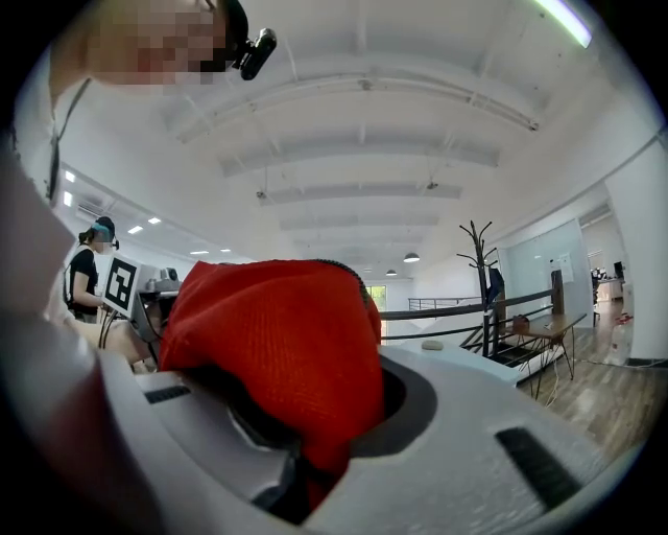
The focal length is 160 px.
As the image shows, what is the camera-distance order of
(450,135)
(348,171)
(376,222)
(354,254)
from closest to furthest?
1. (450,135)
2. (348,171)
3. (376,222)
4. (354,254)

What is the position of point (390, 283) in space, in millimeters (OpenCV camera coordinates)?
(3010, 1108, 8426)

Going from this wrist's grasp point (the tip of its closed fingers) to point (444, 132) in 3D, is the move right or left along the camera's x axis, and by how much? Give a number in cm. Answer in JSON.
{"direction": "right", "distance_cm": 182.7}

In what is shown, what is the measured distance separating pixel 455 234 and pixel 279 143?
5.090m

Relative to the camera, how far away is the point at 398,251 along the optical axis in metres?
6.925

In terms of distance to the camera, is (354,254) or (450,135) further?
(354,254)

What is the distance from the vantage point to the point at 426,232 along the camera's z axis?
17.991 feet

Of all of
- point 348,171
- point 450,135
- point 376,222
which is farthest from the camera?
point 376,222

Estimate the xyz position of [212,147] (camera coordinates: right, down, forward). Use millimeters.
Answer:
(-2245, -2096, 2015)

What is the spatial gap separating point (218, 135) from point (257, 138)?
681 millimetres

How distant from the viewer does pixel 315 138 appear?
2286 millimetres

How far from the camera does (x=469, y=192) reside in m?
3.154

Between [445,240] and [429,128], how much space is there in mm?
3756

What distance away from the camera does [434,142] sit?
2.143 meters

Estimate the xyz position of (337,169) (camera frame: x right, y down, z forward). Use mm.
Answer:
(23, -2016, 3090)

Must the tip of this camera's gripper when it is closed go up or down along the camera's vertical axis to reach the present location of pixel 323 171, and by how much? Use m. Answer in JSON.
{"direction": "up", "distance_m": 2.062}

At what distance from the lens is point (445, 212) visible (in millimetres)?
4375

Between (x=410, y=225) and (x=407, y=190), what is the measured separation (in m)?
1.637

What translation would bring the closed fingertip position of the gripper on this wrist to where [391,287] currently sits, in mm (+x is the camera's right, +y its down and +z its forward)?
(3052, 1277, 8232)

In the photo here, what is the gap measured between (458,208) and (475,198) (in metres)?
0.706

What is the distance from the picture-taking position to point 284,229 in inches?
216.71

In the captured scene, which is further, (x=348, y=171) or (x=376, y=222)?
(x=376, y=222)

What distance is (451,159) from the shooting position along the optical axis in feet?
7.470

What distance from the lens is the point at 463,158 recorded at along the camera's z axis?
2.188 metres

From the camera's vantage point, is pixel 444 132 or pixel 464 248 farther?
pixel 464 248

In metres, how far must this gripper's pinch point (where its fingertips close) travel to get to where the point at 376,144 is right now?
3.213

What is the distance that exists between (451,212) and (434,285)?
3.080 m
